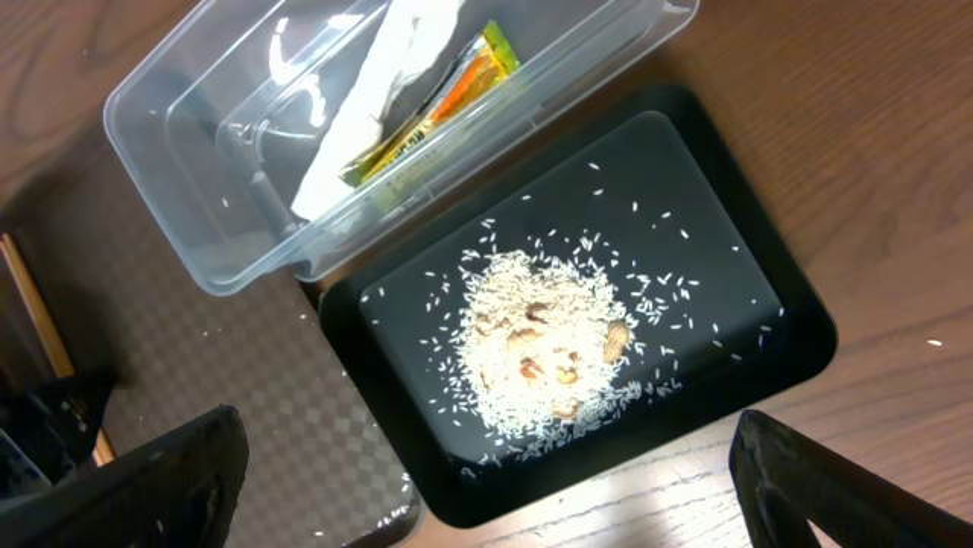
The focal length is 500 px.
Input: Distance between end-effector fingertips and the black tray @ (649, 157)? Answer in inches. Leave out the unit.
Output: 10.2
